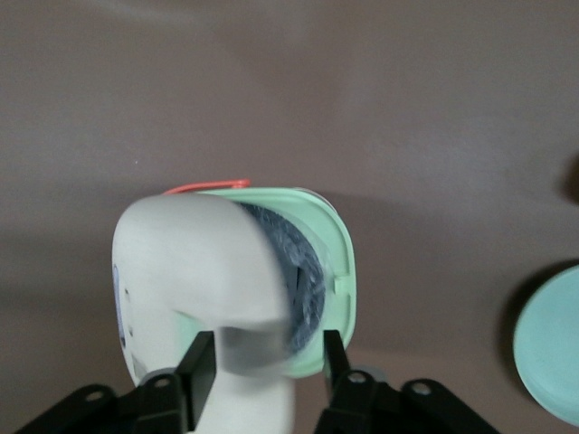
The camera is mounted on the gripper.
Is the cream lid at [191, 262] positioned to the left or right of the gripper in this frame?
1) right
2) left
2)
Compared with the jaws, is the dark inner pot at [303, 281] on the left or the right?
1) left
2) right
2)
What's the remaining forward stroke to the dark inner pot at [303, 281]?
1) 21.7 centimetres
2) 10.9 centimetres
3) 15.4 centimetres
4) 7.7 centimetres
2)
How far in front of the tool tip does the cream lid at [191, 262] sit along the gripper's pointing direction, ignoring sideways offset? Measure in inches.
0.6 inches
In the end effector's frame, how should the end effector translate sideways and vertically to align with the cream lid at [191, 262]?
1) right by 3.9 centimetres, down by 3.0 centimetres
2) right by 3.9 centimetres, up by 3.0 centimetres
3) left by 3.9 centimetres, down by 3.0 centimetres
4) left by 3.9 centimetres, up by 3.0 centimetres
4)
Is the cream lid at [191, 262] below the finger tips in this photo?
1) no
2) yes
1)
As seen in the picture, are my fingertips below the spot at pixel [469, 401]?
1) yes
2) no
2)
